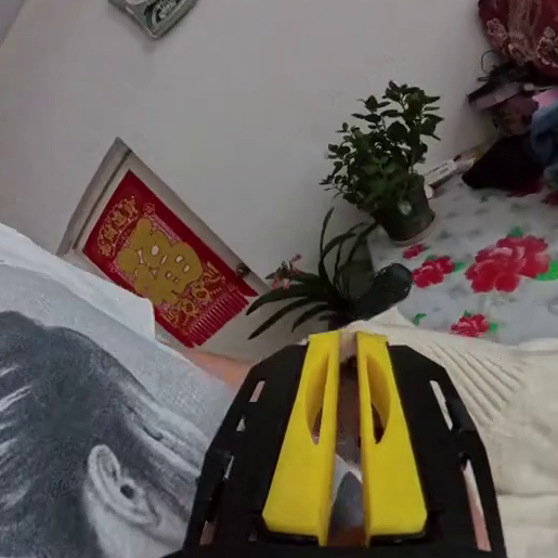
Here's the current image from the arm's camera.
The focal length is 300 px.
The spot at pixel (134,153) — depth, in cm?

141.4

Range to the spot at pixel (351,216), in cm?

131.2

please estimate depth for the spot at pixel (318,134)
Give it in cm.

121.3

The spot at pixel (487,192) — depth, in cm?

81.6

